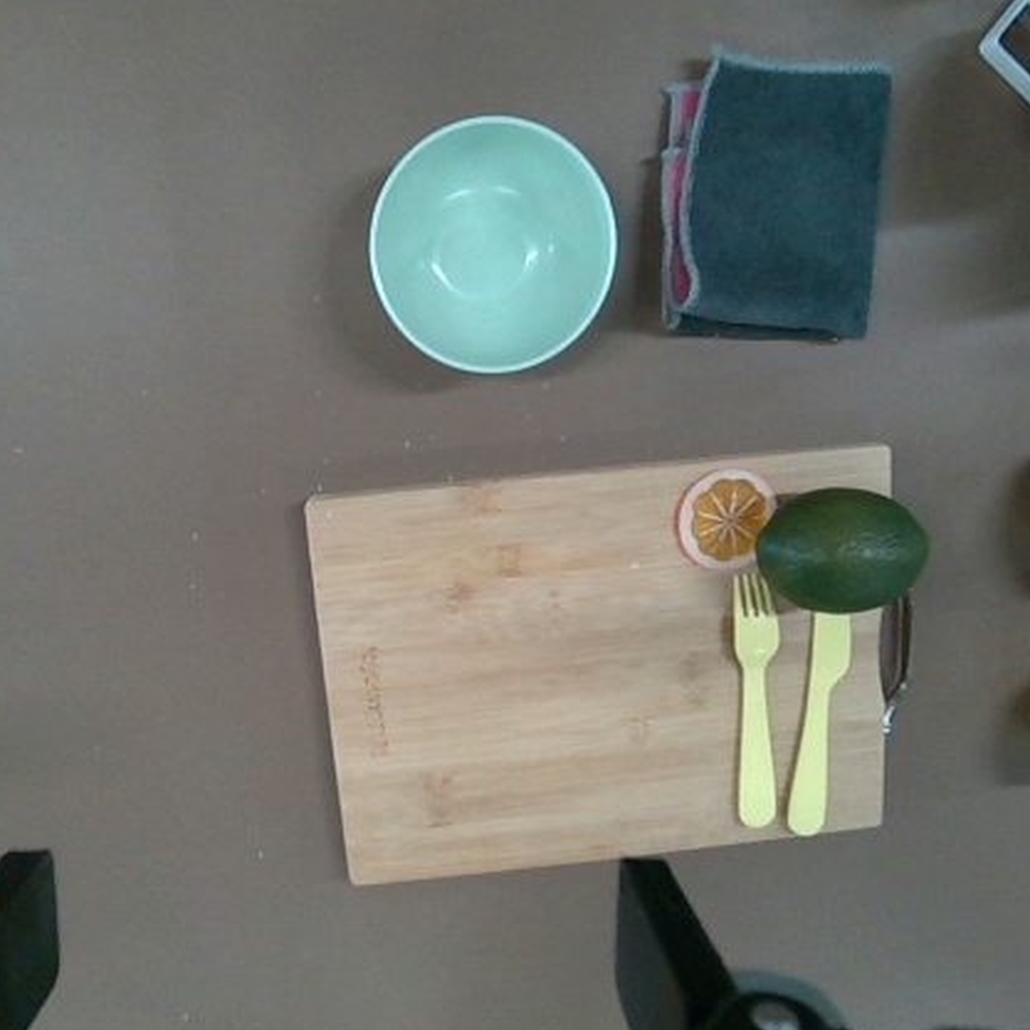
| the green bowl at pixel (x=492, y=230) est. width | 11.9 centimetres |
| dist the dried orange slice at pixel (x=729, y=505) to the green bowl at pixel (x=492, y=230) | 19.7 centimetres |
| measured depth of the dried orange slice at pixel (x=729, y=505) | 52.7 centimetres |
